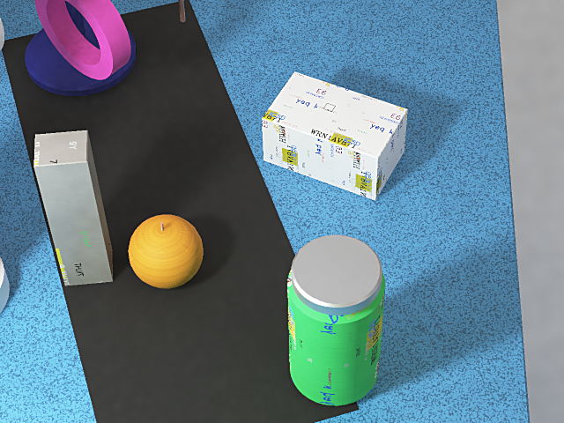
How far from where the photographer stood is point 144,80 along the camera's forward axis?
1.367 meters

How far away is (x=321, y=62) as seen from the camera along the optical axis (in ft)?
4.533

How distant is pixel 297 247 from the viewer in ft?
3.979

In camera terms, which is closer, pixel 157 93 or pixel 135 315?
pixel 135 315

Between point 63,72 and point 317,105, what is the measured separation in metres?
0.303

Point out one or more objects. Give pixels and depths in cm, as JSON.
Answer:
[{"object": "box", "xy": [334, 135], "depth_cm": 122.0}]

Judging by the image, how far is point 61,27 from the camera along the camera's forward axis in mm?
1217

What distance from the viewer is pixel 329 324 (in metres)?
0.992

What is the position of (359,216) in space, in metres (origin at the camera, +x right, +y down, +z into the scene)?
(0.079, 0.005, 1.236)

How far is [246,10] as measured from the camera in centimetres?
144.1

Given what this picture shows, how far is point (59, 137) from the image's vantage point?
107.3 cm

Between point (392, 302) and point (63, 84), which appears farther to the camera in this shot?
point (63, 84)

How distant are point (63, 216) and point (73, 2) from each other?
8.05 inches

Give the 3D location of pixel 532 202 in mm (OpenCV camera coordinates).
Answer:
(455, -17, 2222)

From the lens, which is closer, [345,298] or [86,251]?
[345,298]

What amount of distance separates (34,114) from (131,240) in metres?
0.257

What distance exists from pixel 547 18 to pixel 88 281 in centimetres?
161.3

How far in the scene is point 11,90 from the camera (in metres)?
1.363
